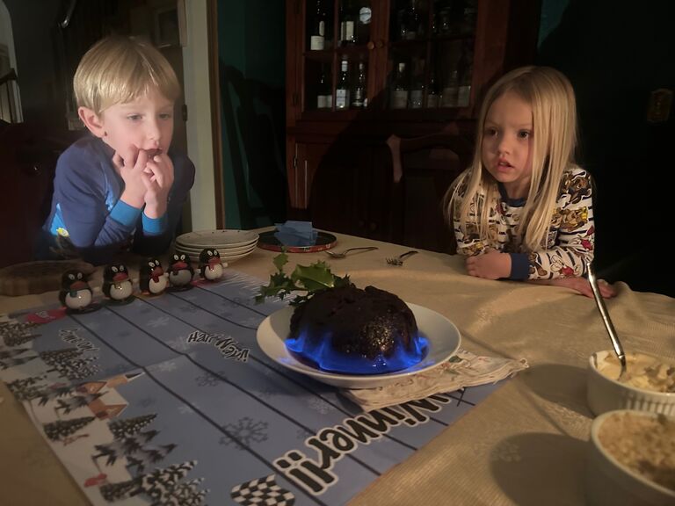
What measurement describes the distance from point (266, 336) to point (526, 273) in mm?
667

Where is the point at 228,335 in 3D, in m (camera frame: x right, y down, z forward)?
(-0.17, 0.13, 0.73)

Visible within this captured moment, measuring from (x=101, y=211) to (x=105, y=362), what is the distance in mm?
554

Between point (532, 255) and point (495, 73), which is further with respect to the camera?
point (495, 73)

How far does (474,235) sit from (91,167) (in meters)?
0.99

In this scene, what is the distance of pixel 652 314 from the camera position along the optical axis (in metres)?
0.82

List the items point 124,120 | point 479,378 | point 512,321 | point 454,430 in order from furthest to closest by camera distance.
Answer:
point 124,120
point 512,321
point 479,378
point 454,430

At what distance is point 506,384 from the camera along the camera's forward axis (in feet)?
1.94

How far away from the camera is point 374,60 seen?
220cm

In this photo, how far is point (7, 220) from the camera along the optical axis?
100 cm

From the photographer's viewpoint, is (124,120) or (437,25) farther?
(437,25)

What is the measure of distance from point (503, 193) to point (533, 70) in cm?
33

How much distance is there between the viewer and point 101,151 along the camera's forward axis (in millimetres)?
1045

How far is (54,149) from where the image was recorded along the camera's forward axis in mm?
1021

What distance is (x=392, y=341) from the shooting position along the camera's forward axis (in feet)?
1.83

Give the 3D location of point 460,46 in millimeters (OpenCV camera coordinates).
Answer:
(538, -898, 2035)

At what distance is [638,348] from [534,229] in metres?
0.53

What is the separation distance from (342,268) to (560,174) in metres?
0.61

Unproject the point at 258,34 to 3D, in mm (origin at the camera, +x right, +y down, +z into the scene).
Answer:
(-449, -1245, 2662)

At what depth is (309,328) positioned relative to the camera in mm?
582

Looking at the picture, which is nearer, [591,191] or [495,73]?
[591,191]

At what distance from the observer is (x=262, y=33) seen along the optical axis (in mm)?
2684

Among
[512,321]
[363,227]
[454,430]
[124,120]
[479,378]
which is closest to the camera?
[454,430]
